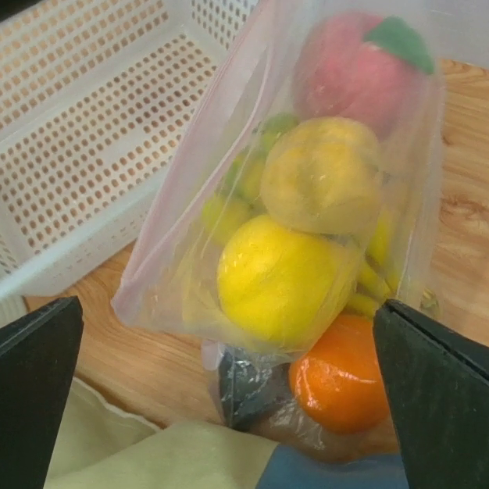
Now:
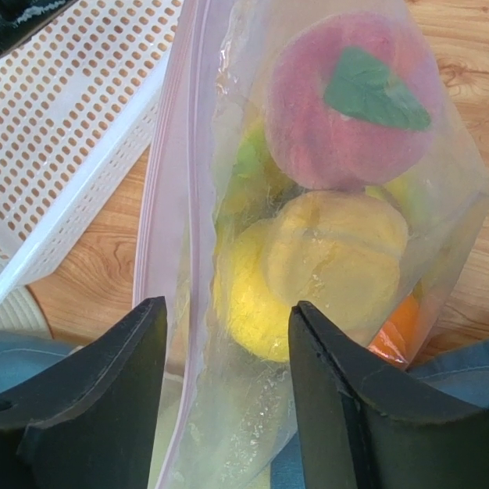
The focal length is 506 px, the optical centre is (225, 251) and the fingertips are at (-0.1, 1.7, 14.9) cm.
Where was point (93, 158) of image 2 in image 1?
[128, 198]
